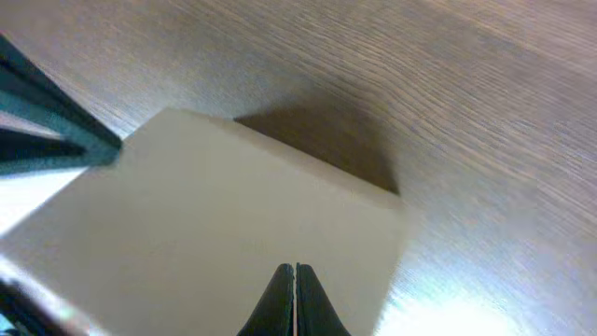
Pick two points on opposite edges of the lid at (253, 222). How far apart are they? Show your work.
Real span ≈ 28.4 cm
Edges: (19, 222), (406, 222)
Span in the image = 406 − 19 = 387 px
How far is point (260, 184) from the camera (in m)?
0.202
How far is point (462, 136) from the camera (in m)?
0.266
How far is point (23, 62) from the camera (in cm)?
13.1
